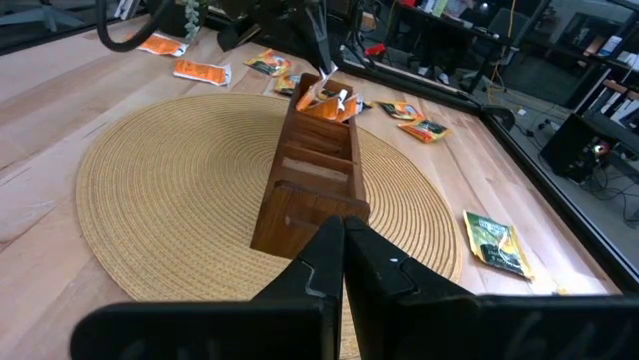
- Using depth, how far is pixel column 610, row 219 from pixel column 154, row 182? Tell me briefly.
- The distance is about 3434 millimetres.
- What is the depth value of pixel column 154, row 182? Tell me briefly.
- Pixel column 154, row 182 sits about 273 millimetres away.
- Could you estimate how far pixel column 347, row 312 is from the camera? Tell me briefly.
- 225 millimetres.
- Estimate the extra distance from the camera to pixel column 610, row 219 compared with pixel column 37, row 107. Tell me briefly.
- 2287 millimetres more distance.
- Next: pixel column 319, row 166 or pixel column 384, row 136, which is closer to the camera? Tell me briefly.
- Pixel column 319, row 166, by the look of it.
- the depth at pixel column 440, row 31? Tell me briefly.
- Roughly 3988 millimetres.
